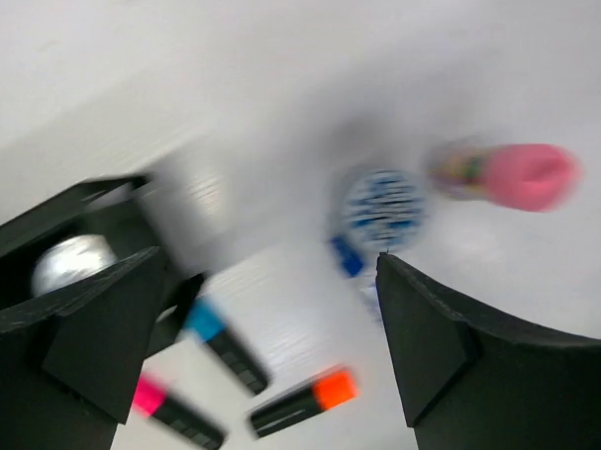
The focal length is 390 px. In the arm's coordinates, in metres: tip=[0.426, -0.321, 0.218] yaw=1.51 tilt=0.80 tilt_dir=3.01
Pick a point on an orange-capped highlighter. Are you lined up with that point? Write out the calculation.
Orange-capped highlighter: at (331, 390)
Where the gripper would land if lowered vertically: (262, 216)
Offset right in the picture ≈ 0.063 m
Offset up in the picture ≈ -0.161 m
Picture right, in the arm's axes = (cos(yaw), sin(yaw)) = (cos(1.51), sin(1.51)) = (0.061, 0.998)
Picture up, in the arm's axes = (-sin(yaw), cos(yaw)) = (-0.998, 0.061)
Move = offset right × picture right + offset up × picture up = 0.063 × (0.061, 0.998) + (-0.161) × (-0.998, 0.061) = (0.165, 0.053) m
Goal = tip + move = (0.426, -0.321) + (0.165, 0.053) = (0.591, -0.268) m
Length of the move = √(0.165² + 0.053²) = 0.173 m
Lined up (within 0.02 m)? 0.173 ≥ 0.02, so no
